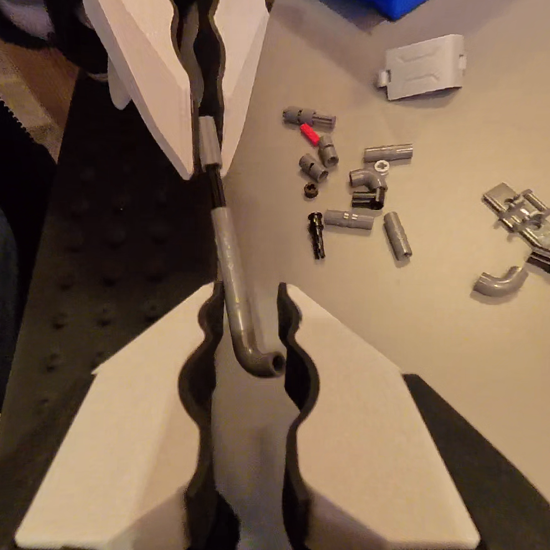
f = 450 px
Operator: Check if the surface at 116,386 is closer to camera than the surface at 137,319. Answer yes or no.
Robot: Yes
Operator: the depth at the surface at 435,61? Reply in plain English.
Robot: 25.3 centimetres.
Operator: What depth does the camera see the surface at 234,63 at? Reply in plain English.
Robot: The depth is 15.9 centimetres.
Operator: Which object lies further away from the lens, the surface at 391,466 or the surface at 446,145? Reply in plain English.
Robot: It would be the surface at 446,145.
Operator: Distance between the surface at 137,319 and the surface at 116,386 please
Reply in plain English.
Robot: It comes to 12.3 centimetres.
